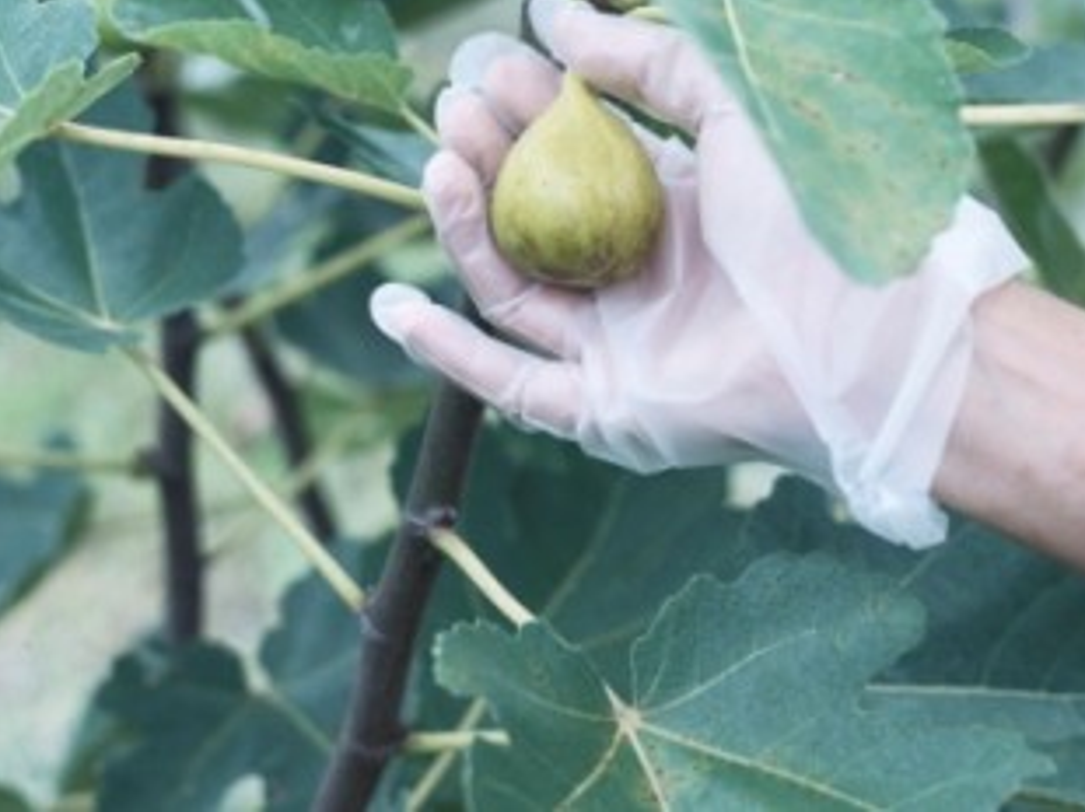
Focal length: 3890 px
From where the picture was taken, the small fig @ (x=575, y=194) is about 40.8 inches away.
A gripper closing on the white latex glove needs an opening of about 3.7 inches.
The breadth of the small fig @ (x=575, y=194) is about 1.8 inches.
